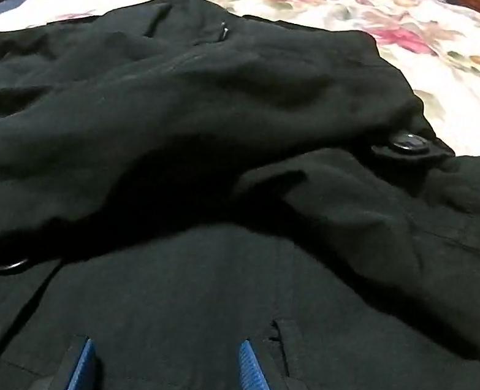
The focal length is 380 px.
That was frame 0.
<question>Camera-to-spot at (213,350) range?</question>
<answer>The spot at (213,350) is at a depth of 11.4 cm.</answer>
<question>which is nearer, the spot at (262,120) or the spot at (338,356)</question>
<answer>Between the spot at (262,120) and the spot at (338,356), the one more in the foreground is the spot at (338,356).</answer>
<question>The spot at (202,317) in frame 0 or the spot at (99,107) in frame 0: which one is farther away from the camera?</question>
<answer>Of the pair the spot at (202,317) in frame 0 and the spot at (99,107) in frame 0, the one farther out is the spot at (99,107) in frame 0.</answer>
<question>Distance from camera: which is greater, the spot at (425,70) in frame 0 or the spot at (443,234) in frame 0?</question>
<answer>Ranking the spot at (425,70) in frame 0 and the spot at (443,234) in frame 0 by depth, the farther comes out as the spot at (425,70) in frame 0.</answer>
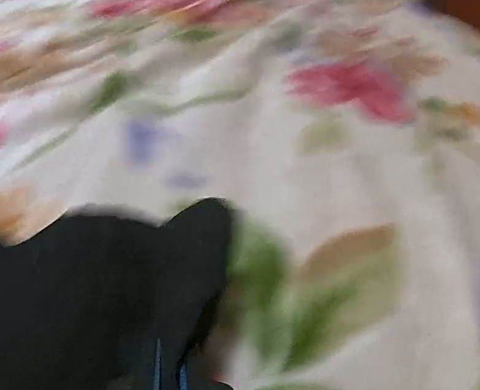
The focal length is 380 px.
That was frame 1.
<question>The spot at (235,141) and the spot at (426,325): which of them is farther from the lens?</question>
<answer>Measured from the camera, the farther of the spot at (235,141) and the spot at (426,325) is the spot at (235,141).</answer>
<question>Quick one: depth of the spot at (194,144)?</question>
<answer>The spot at (194,144) has a depth from the camera of 27.4 cm.</answer>
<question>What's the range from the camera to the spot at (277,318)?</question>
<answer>From the viewpoint of this photo, the spot at (277,318) is 17.2 cm away.</answer>
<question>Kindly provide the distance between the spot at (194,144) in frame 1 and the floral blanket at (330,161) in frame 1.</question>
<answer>Measured in 3D, the distance from the spot at (194,144) in frame 1 to the floral blanket at (330,161) in frame 1 is 10.0 cm.</answer>
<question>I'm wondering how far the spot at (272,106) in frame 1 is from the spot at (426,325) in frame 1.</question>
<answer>As the crow flies, the spot at (426,325) in frame 1 to the spot at (272,106) in frame 1 is 21.8 cm.</answer>
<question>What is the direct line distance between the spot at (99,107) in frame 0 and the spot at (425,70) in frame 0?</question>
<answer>The straight-line distance between the spot at (99,107) in frame 0 and the spot at (425,70) in frame 0 is 38.1 cm.</answer>
